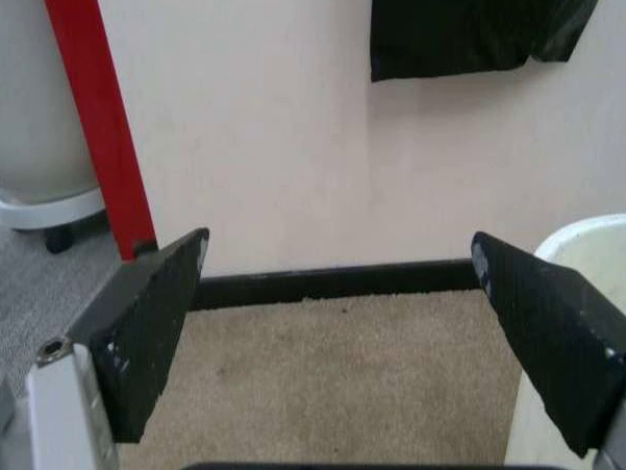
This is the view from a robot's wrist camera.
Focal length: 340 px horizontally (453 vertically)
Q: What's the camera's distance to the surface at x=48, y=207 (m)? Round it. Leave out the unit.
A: 0.79
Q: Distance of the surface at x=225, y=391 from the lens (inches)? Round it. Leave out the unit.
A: 21
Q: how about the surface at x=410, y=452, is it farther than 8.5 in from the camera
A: Yes.
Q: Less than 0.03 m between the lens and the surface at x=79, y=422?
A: No.
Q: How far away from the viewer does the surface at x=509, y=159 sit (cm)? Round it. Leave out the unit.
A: 56
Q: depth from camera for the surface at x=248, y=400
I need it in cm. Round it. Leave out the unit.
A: 51
